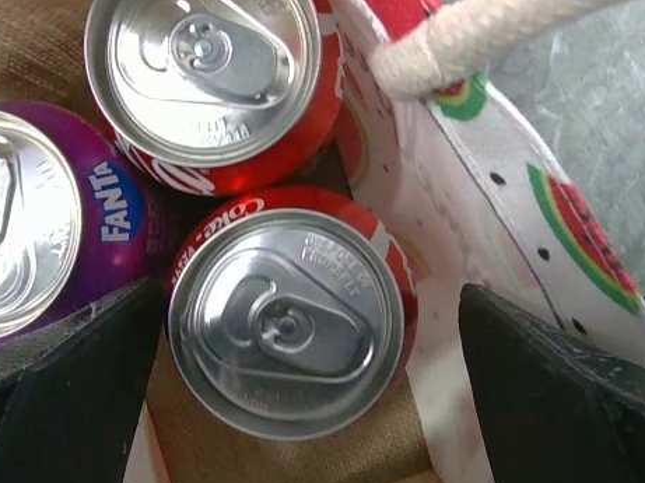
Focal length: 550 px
distance from camera to point (37, 179)? Reply in plain English.
Answer:
The depth is 0.123 metres.
Distance, point (550, 142) to point (11, 121)? Reply in plain English.
Answer:
Best guess: 0.207 metres.
Of the two, point (76, 88) and point (203, 122), which is closest to the camera? Reply in plain English.
Answer:
Point (203, 122) is nearer the lens.
